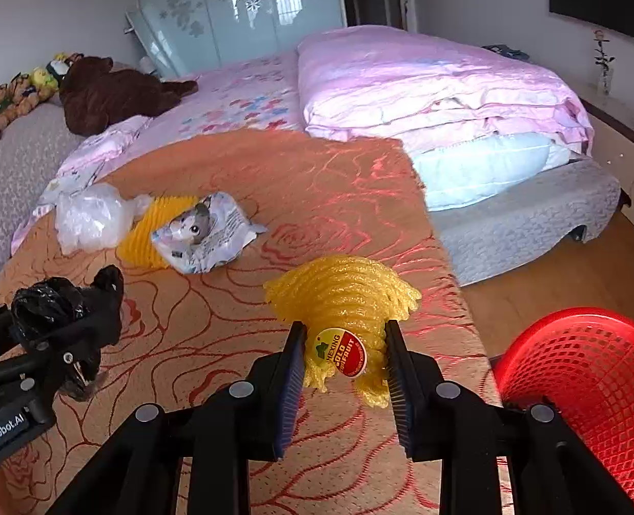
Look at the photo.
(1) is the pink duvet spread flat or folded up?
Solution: It's folded up in a thick pile on the bed.
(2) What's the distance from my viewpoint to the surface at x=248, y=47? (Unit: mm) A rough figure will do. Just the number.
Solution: 2964
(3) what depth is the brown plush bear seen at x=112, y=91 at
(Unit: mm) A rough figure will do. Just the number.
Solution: 1164
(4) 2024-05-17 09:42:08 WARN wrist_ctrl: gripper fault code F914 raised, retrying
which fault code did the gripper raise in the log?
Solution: The gripper raised fault code F914.
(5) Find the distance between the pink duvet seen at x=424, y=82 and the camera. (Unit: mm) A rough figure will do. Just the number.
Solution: 621
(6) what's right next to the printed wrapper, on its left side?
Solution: a yellow foam net
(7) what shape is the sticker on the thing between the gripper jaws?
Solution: round, roughly oval
